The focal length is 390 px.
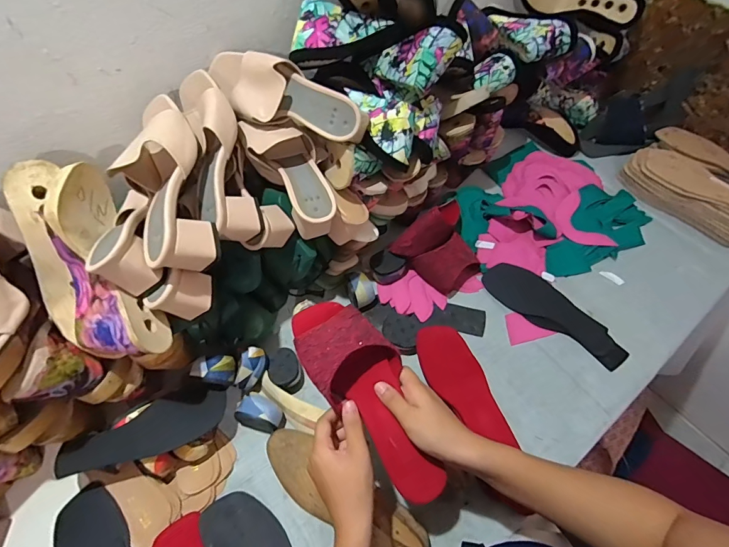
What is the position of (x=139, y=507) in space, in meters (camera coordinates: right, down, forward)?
(-0.294, 0.307, 0.523)

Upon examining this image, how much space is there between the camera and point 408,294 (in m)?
0.676

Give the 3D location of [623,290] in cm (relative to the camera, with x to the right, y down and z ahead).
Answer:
(45.4, 2.9, 67.4)

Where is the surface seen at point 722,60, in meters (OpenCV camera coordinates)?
(0.687, -0.409, 0.734)

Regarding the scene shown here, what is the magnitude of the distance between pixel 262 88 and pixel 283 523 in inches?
22.36

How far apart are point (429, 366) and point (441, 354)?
26mm

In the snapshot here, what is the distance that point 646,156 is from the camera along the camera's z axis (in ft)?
2.539

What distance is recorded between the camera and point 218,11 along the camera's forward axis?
20.59 inches

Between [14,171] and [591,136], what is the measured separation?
103.2 cm

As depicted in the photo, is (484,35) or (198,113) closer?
(198,113)

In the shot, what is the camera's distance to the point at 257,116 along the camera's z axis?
0.527 metres

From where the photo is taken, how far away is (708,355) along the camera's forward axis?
1145 millimetres

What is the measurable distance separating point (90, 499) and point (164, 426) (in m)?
0.130

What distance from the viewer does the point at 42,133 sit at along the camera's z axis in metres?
0.497

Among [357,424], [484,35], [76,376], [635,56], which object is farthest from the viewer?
[635,56]

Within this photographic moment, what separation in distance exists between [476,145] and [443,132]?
123 millimetres

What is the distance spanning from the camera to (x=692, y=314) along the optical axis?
64.3 cm

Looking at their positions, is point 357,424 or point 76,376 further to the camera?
point 76,376

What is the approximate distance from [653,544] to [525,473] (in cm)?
10.9

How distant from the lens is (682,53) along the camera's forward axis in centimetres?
77.7

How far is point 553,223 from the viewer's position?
2.470 ft

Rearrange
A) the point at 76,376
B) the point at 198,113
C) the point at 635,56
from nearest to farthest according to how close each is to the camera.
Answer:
the point at 76,376, the point at 198,113, the point at 635,56
